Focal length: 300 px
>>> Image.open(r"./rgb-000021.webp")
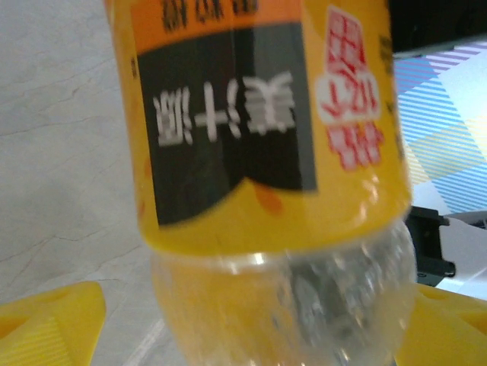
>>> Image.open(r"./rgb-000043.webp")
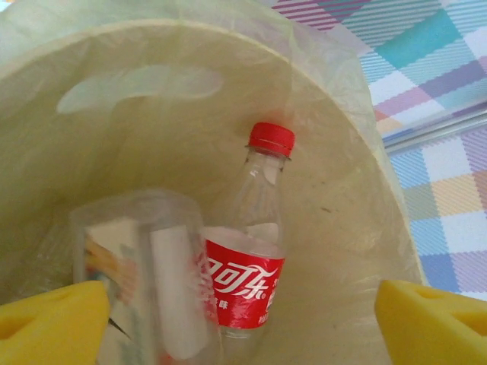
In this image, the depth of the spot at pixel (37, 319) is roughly 2.6in.
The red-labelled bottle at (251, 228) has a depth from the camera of 7.3in.
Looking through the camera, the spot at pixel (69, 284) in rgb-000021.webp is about 8.1in away.
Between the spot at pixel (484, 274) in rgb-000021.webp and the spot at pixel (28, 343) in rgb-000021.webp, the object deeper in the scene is the spot at pixel (484, 274) in rgb-000021.webp.
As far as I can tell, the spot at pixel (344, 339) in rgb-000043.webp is 8.7in from the camera.
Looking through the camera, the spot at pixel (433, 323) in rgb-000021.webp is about 2.7in away.
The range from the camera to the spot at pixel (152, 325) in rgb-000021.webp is 9.2in.
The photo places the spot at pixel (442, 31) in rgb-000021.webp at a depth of 3.4in.
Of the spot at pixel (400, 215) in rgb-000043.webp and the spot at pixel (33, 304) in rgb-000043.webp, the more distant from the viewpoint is the spot at pixel (400, 215) in rgb-000043.webp.
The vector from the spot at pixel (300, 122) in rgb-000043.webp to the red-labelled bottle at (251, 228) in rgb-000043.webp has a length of 3.0in.
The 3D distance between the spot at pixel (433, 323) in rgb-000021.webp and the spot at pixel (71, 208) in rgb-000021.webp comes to 9.1in.
